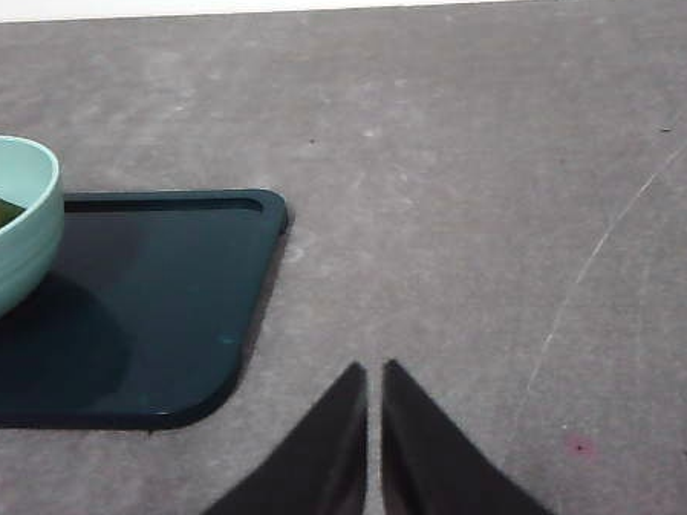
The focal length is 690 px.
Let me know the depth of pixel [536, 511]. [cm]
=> 7.6 centimetres
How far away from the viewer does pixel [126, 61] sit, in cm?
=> 59.8 centimetres
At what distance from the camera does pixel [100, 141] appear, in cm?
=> 47.6 centimetres
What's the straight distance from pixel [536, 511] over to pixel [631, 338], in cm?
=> 23.2 centimetres
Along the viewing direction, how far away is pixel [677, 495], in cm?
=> 22.8 centimetres
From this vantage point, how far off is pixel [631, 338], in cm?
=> 28.6 centimetres
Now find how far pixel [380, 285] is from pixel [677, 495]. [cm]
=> 15.1 centimetres
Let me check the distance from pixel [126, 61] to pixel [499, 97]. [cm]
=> 32.5 centimetres
